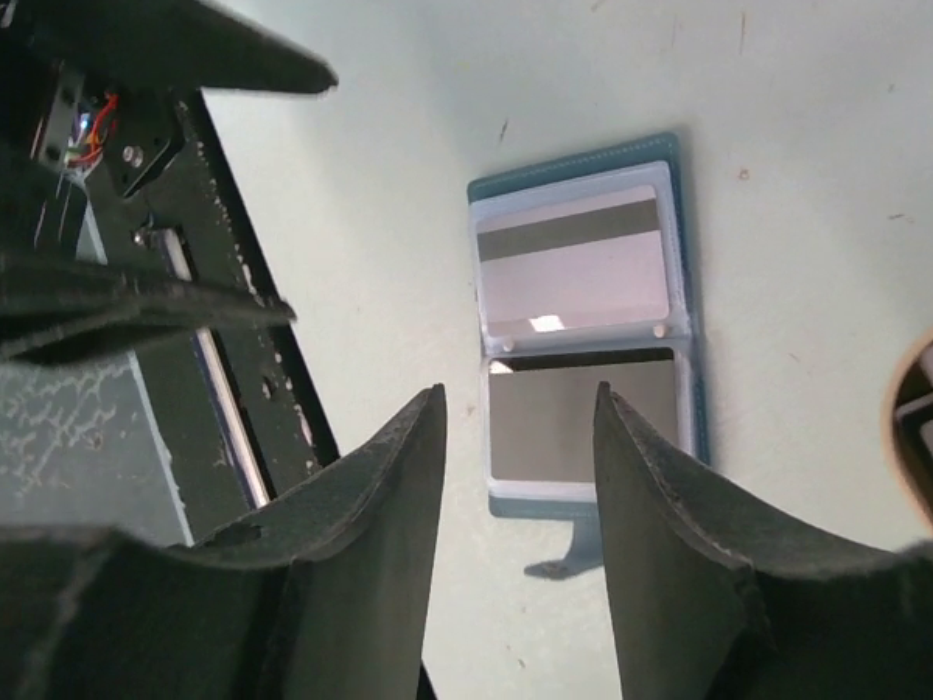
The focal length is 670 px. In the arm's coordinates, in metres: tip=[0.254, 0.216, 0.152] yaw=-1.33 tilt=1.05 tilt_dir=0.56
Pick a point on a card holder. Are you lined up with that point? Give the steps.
Card holder: at (580, 265)
Where the gripper would land if lowered straight down: (674, 391)
Offset right in the picture: about -0.040 m
Offset up in the picture: about 0.052 m
Picture right, in the arm's axes = (cos(yaw), sin(yaw)) = (cos(-1.33), sin(-1.33)) = (0.238, -0.971)
Picture up, in the arm's axes = (-sin(yaw), cos(yaw)) = (0.971, 0.238)
Move = offset right * picture right + offset up * picture up = -0.040 * (0.238, -0.971) + 0.052 * (0.971, 0.238) = (0.041, 0.051) m
New position = tip + move = (0.254, 0.216) + (0.041, 0.051) = (0.295, 0.267) m
Distance to move = sqrt(0.041^2 + 0.051^2) = 0.065 m
Lined up (within 0.02 m)? 0.065 >= 0.02, so no
